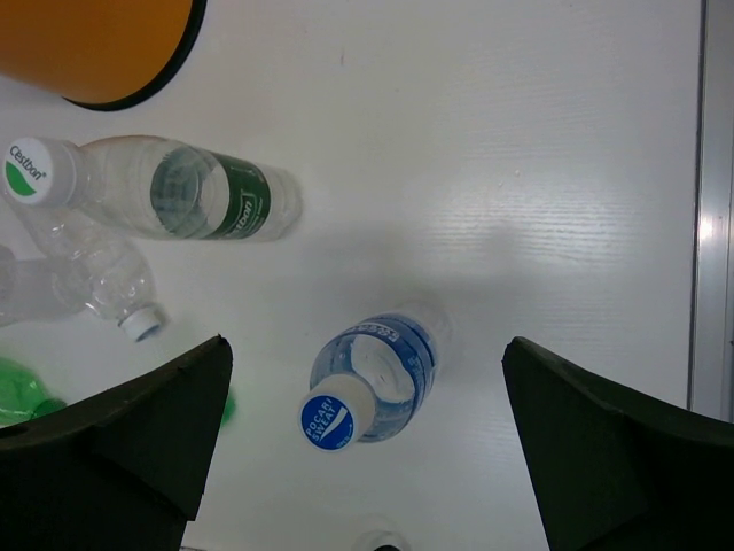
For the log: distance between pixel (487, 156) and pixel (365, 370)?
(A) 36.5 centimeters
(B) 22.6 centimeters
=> (B)
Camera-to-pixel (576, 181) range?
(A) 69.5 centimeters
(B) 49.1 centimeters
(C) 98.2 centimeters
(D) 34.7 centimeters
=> (D)
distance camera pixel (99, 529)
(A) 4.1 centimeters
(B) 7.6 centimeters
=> (B)
